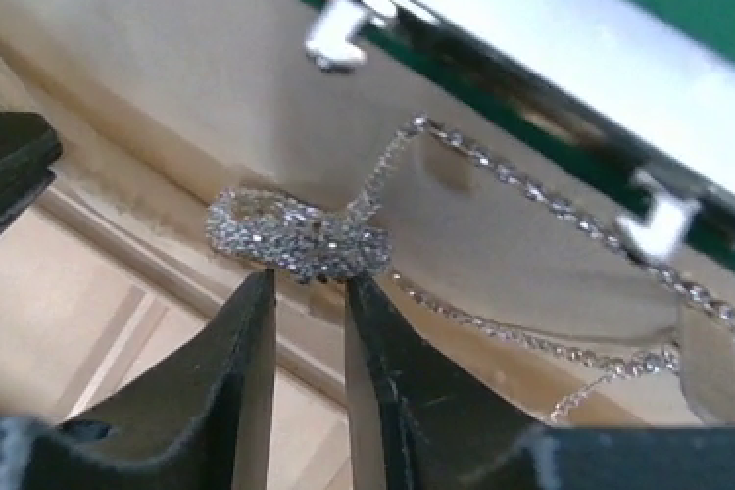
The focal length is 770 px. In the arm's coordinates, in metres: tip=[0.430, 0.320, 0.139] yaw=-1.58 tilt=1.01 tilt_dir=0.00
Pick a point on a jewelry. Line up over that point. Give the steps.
Jewelry: pixel (269, 228)
Spot straight below the gripper: (301, 264)
Gap right in the picture ≈ -0.006 m
Gap up in the picture ≈ 0.007 m
Picture right, in the arm's axes = (cos(yaw), sin(yaw)) = (cos(-1.58), sin(-1.58)) = (-0.009, -1.000)
Picture up, in the arm's axes = (-sin(yaw), cos(yaw)) = (1.000, -0.009)
Move = gap right * picture right + gap up * picture up = -0.006 * (-0.009, -1.000) + 0.007 * (1.000, -0.009) = (0.007, 0.006) m
New position = tip + move = (0.430, 0.320) + (0.007, 0.006) = (0.437, 0.326) m
Distance to move = sqrt(0.007^2 + 0.006^2) = 0.009 m
Lined up before moving (within 0.02 m)? 0.009 < 0.02, so yes
